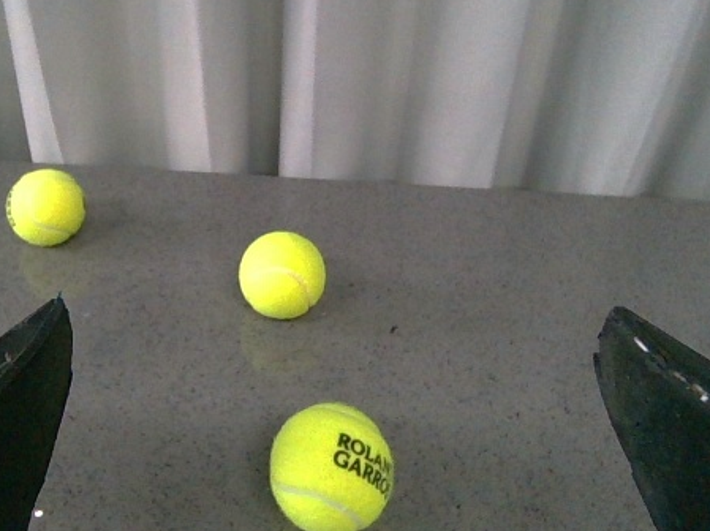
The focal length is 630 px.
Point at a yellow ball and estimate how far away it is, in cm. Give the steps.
Location: (329, 465)
Endpoints: (271, 470), (392, 470)
Size in pixels = 392 - 271 = 121 px
Real size ≈ 6.5 cm
Depth = focal length · real size / size in pixels = 630 · 6.5 / 121 = 33.8 cm
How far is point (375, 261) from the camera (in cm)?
56.9
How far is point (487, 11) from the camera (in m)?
0.585
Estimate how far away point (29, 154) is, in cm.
73.5
